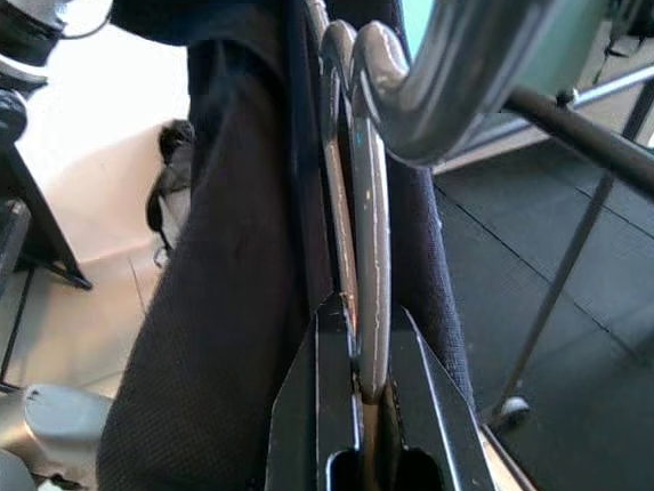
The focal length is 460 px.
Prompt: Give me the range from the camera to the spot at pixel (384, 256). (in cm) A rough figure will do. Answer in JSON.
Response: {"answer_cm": 7}

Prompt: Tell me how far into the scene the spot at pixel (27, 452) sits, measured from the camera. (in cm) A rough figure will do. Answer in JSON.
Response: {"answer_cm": 37}

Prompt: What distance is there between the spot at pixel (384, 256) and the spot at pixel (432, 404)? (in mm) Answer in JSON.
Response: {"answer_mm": 23}

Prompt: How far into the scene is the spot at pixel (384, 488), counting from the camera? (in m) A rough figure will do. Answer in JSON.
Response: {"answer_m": 0.07}

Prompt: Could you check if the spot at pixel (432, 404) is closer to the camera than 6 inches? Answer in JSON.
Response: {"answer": true}

